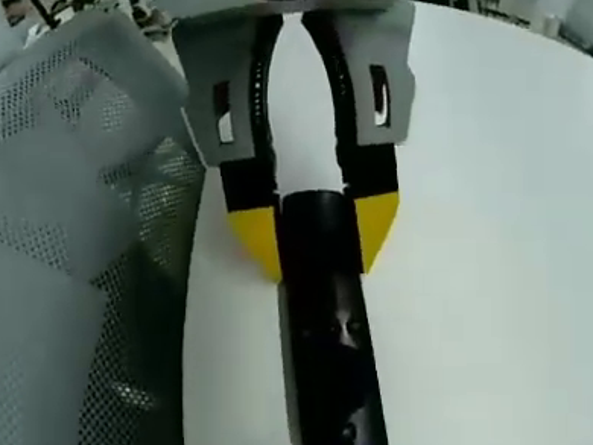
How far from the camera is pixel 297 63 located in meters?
0.332

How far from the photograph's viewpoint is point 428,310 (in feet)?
0.505

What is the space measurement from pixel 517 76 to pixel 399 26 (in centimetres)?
35.4

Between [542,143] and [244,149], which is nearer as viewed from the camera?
[244,149]

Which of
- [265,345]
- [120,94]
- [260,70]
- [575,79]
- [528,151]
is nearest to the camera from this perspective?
[260,70]

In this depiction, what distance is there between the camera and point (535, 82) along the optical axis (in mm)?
323

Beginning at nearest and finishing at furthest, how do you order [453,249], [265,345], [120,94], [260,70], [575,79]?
[260,70] < [265,345] < [453,249] < [120,94] < [575,79]

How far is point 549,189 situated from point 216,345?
0.268 m

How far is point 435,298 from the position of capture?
15.8 centimetres

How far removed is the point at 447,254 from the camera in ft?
0.569

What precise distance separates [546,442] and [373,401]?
4.16 inches

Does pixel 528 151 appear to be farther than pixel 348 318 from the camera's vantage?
Yes

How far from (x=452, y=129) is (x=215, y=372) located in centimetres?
25.3

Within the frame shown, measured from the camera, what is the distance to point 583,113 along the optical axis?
289 millimetres

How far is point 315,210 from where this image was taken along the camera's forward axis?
181 mm

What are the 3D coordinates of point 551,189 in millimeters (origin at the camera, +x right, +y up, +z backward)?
(202, 41, -203)

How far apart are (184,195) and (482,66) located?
1.249 ft

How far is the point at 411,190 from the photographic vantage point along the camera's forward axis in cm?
20.4

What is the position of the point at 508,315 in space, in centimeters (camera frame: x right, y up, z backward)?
(11.9, -4.7, -14.7)

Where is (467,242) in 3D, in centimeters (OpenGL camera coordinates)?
(10.4, -0.8, -17.7)

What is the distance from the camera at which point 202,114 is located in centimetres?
12.6

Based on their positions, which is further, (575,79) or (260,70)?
(575,79)

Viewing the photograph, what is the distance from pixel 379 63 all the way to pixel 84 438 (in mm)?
226
